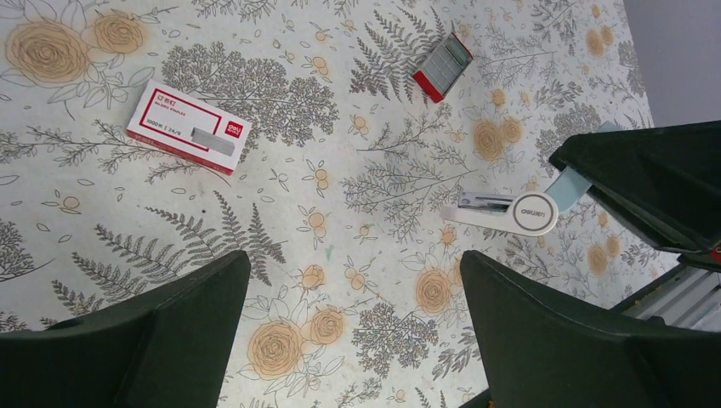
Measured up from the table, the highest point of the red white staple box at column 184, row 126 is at 1.6cm.
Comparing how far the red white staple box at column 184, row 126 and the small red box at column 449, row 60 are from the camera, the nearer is the red white staple box.
